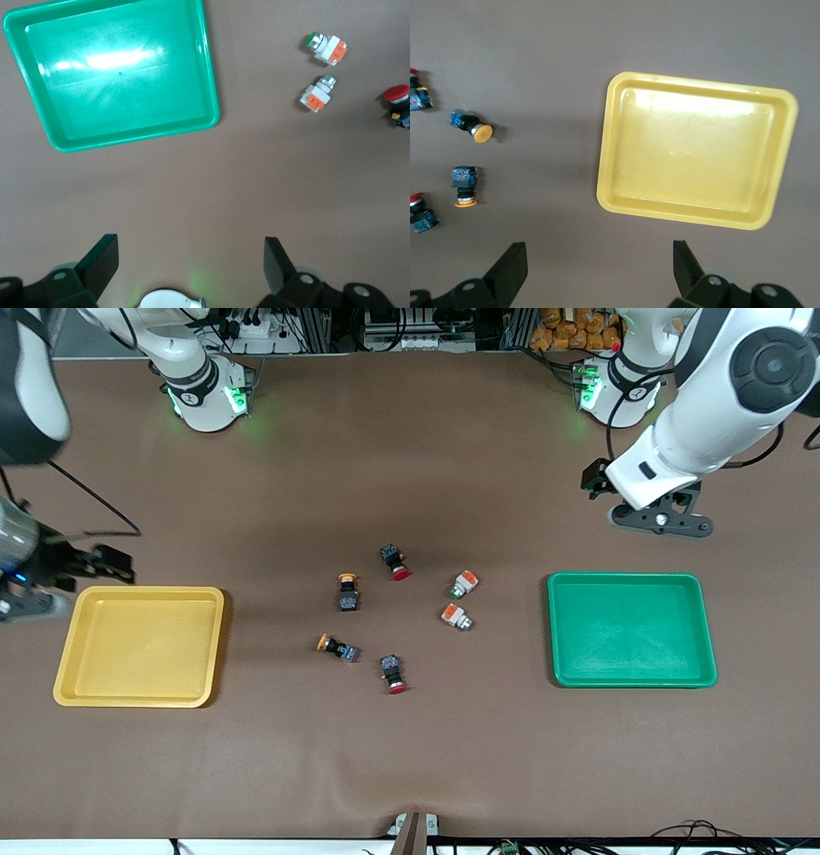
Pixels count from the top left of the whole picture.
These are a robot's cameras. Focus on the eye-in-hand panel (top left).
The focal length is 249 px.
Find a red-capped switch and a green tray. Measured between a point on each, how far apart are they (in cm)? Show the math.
Red-capped switch: at (397, 96), depth ~ 44.0 cm
Green tray: at (211, 96), depth ~ 44.7 cm
Offset across the image ~ 33.2 cm
Depth offset = 44.7 - 44.0 = 0.7 cm
Distance = sqrt(offset across the image**2 + depth offset**2) = sqrt(33.2**2 + 0.7**2) = 33.2 cm
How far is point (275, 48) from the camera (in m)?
0.442
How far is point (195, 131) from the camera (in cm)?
49.6
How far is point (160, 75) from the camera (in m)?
0.458
